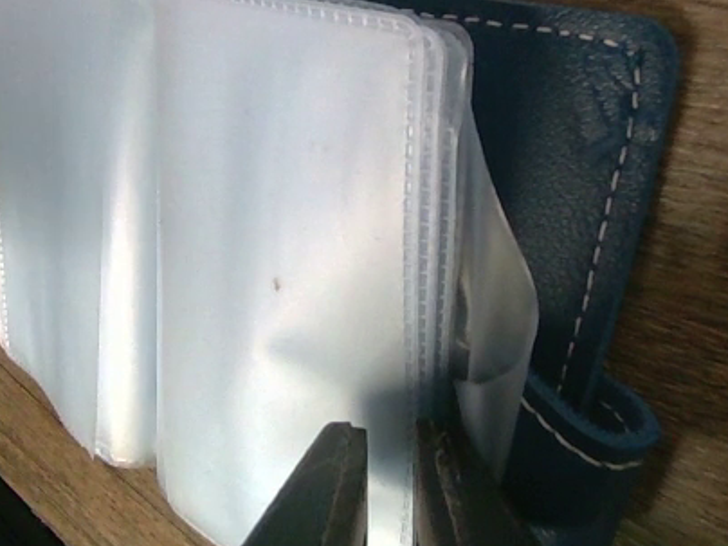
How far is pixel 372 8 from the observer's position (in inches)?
2.87

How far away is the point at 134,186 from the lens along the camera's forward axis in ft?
0.376

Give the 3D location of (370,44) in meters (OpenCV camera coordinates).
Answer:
(0.001, -0.024, 0.072)

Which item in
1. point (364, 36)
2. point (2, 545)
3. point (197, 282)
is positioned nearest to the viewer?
point (364, 36)

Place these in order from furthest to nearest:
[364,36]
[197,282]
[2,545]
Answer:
[2,545] → [197,282] → [364,36]

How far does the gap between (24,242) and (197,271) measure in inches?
2.39

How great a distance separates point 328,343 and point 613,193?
0.129 ft

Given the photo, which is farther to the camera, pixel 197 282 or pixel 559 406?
pixel 197 282

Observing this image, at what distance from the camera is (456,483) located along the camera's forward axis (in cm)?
7.5

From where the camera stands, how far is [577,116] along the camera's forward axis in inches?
2.91

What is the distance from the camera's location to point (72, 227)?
13.1 cm

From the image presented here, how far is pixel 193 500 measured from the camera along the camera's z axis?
128mm

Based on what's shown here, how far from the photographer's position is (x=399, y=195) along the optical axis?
7.5 cm

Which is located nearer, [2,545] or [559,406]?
[559,406]

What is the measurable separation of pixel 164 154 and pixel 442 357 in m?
0.054

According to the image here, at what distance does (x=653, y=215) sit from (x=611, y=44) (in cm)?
1.9

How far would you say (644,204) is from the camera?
7.5 cm

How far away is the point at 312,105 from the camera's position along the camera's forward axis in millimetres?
80

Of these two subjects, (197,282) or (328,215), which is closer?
(328,215)

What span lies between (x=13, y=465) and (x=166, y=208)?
0.507ft

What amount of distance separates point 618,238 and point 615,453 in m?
0.023

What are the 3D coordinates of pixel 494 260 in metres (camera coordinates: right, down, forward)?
(0.015, -0.002, 0.079)

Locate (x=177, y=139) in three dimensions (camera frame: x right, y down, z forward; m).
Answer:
(-0.027, -0.020, 0.102)
